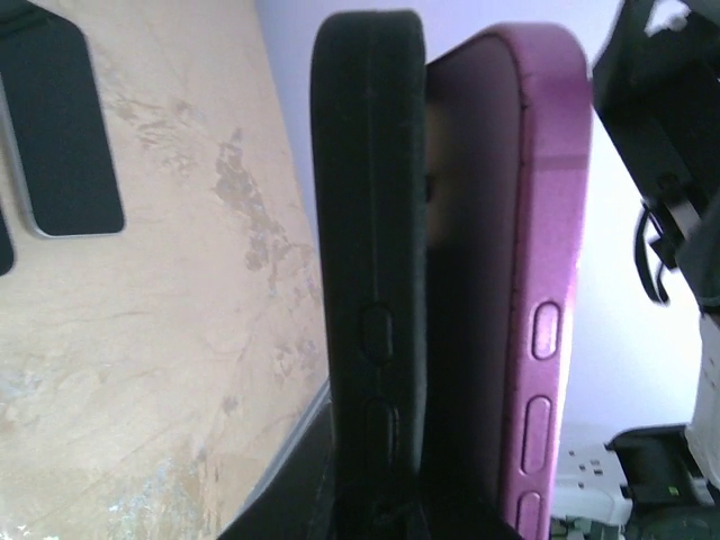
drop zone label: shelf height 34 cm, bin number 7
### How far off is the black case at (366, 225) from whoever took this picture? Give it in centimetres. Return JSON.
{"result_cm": 4.7}

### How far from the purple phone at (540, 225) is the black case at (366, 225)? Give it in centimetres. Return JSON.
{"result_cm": 2.1}

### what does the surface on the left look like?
beige with worn, blotchy marks

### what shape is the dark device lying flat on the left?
a rectangle with rounded corners

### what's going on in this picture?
a black object and a pink-purple phone-like device are held upright side by side in front of the camera, with more dark devices lying on a beige surface behind them.

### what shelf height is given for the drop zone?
the shelf height is 34 cm.

